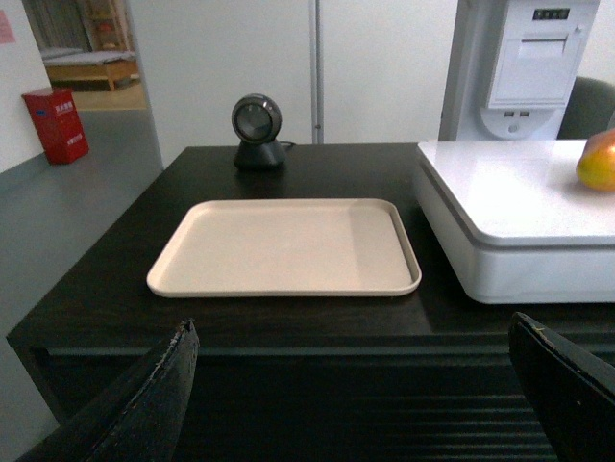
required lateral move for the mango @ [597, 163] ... right
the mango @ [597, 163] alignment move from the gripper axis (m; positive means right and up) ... (0.275, -0.061)
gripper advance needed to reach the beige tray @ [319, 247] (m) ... 0.342
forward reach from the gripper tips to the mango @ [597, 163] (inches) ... 11.7
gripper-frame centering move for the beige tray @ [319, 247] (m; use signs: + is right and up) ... (-0.005, -0.189)
